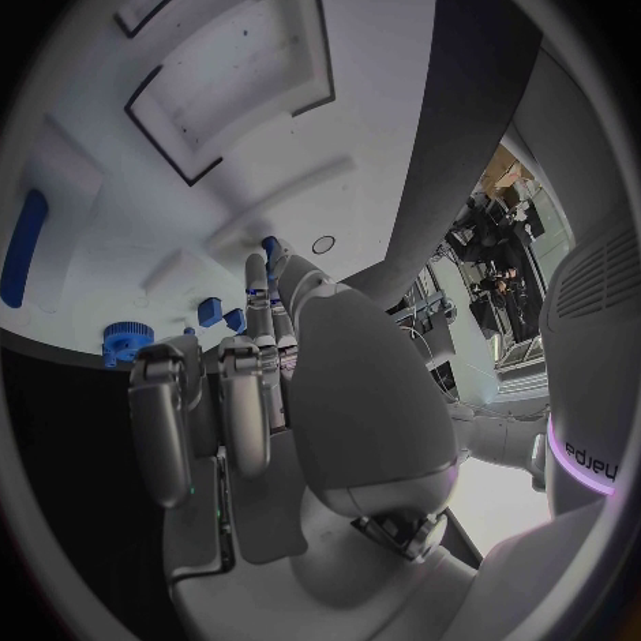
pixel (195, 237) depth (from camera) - 4 inches
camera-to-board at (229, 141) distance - 2 inches
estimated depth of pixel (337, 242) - 7 inches
